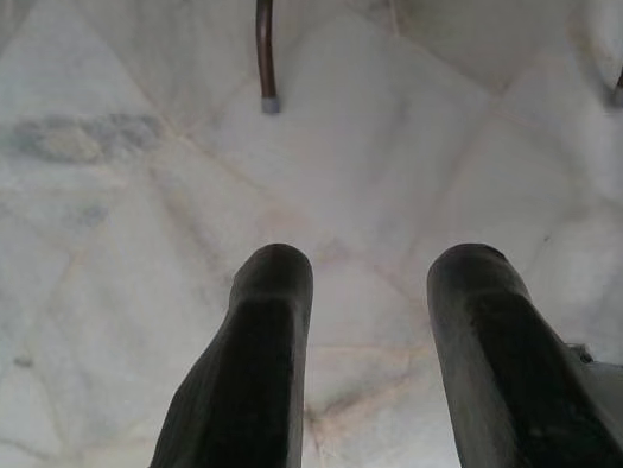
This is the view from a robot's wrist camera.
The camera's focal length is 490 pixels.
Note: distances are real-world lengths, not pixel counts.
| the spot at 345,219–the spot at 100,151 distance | 397 millimetres |
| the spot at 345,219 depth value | 664 millimetres |
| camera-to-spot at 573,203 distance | 594 millimetres |
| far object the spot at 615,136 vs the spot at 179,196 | The spot at 179,196 |
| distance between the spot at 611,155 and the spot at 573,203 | 75 millimetres |
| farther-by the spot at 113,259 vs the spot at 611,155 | 158 millimetres |
